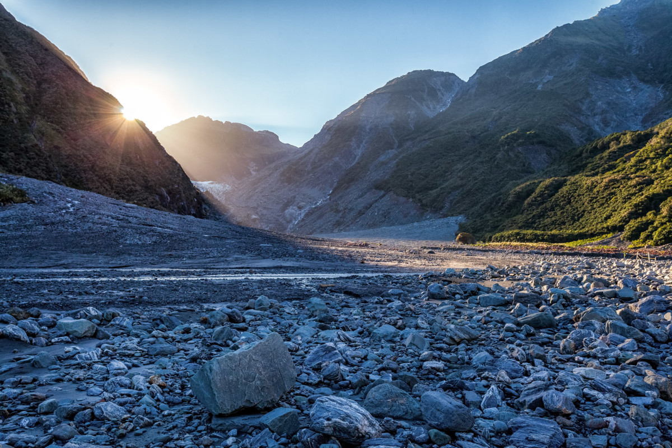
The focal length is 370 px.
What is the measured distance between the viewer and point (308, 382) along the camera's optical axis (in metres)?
4.58

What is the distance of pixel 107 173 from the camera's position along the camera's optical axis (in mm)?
38938

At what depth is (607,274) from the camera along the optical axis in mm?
14203

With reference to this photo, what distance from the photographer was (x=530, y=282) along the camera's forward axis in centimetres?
1148

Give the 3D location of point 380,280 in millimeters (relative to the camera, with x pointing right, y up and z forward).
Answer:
(1712, -2164, 14219)

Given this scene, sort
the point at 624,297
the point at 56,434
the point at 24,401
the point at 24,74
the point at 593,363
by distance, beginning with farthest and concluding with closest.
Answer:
the point at 24,74, the point at 624,297, the point at 593,363, the point at 24,401, the point at 56,434

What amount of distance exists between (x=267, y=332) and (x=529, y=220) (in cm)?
4220

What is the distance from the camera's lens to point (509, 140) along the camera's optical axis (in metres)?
79.3

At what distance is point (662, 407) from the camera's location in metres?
3.86

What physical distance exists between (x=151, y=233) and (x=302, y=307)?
58.5 feet

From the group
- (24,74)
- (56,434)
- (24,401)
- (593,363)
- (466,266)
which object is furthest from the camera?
(24,74)

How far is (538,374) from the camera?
4.65 metres

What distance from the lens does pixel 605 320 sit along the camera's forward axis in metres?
6.59

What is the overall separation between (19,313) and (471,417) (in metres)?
7.44

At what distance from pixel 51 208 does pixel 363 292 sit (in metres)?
23.2

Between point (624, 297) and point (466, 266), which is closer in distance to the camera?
point (624, 297)

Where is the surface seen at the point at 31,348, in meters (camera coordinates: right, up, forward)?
(-4.34, -1.77, 5.26)

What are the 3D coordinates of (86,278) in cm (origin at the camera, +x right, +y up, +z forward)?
(-834, -183, 1237)

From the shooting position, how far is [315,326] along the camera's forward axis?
7.02 m

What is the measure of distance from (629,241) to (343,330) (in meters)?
30.3

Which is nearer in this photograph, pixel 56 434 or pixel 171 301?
pixel 56 434

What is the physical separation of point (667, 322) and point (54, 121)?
49.5m

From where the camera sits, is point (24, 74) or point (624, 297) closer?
point (624, 297)
